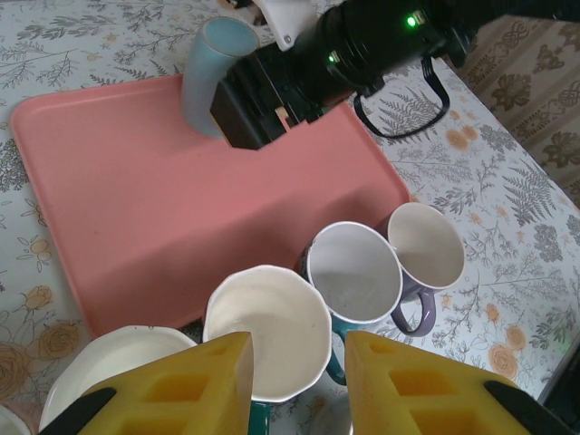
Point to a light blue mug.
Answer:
(217, 72)

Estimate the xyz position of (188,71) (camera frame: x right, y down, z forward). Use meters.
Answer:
(-0.104, -0.146, 0.349)

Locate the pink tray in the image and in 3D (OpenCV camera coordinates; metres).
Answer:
(137, 208), at (-0.150, -0.009, 0.338)

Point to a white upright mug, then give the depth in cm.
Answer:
[267, 331], 27.0 cm

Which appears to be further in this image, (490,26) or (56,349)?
(490,26)

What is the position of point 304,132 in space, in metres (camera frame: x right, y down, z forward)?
(0.015, -0.110, 0.454)

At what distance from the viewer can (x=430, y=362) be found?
7.1cm

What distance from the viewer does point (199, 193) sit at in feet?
1.205

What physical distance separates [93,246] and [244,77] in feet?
0.648

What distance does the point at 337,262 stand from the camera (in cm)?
32.6

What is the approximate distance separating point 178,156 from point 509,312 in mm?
438

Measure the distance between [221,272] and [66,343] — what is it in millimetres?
135

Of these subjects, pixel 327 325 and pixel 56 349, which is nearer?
pixel 327 325

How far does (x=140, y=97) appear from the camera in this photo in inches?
15.61

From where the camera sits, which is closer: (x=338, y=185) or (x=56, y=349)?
(x=56, y=349)

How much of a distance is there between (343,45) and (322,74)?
25mm

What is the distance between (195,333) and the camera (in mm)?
309

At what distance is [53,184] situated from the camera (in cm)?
32.2

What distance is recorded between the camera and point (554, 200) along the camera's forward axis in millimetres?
571

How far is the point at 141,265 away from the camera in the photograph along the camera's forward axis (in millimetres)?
316
